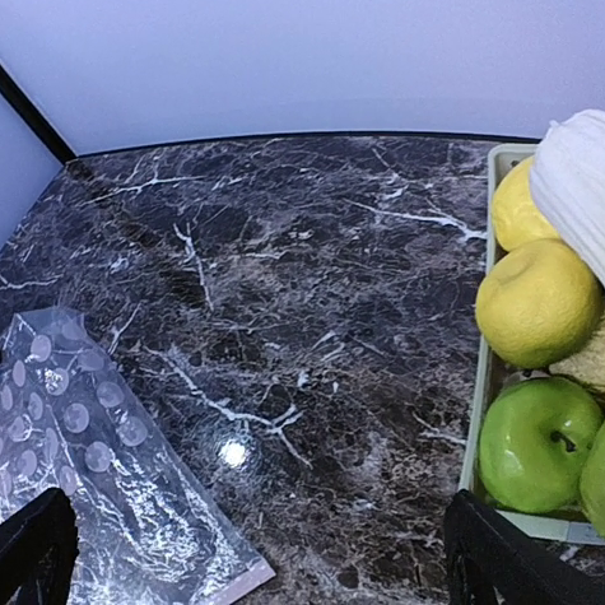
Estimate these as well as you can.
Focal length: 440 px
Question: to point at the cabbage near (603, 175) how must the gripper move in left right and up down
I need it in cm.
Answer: 15.7 right and 7.4 up

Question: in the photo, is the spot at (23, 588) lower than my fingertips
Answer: yes

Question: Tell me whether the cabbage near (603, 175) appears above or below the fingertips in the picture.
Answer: above

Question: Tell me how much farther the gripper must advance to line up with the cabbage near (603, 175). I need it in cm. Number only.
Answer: 9.9

